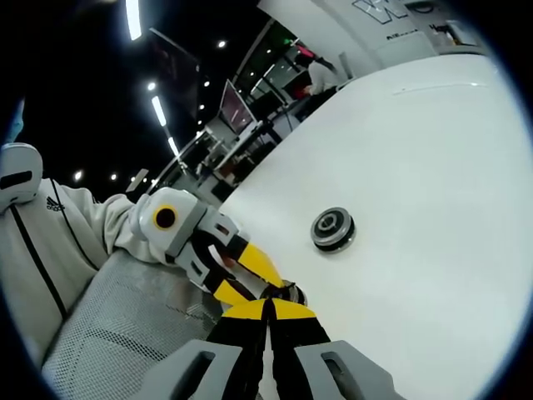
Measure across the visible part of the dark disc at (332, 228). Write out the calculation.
True size ≈ 4.0 cm
Endpoints: (314, 243), (350, 215)
Apparent size = √((350 − 314)² + (243 − 215)²) = 46 px
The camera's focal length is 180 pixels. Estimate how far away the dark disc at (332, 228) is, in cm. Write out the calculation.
Depth = focal length × true size / apparent size = 180 × 4.0 / 46 = 15.7 cm
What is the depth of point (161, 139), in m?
3.502
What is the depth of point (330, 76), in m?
1.503
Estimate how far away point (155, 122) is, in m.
2.806
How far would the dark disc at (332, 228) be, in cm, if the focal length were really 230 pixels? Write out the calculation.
Depth = focal length × true size / apparent size = 230 × 4.0 / 46 = 20.0 cm
